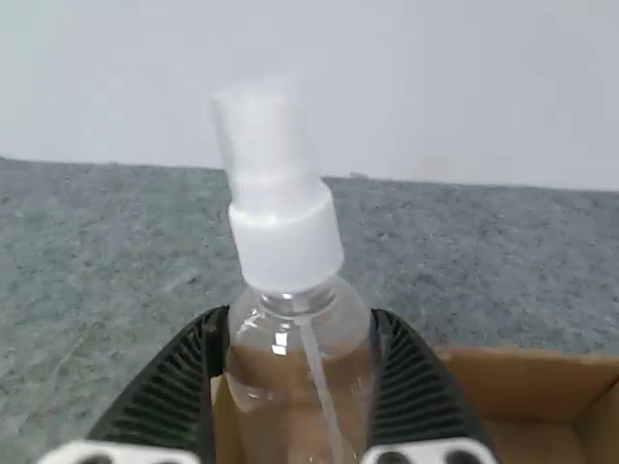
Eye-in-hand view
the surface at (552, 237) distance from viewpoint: 16.2 inches.
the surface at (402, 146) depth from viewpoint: 18.9 inches.
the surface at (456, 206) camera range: 17.7 inches.
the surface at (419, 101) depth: 17.4 inches.
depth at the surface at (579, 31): 15.1 inches.
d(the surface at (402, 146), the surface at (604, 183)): 8.9 inches.
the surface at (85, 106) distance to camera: 18.8 inches.
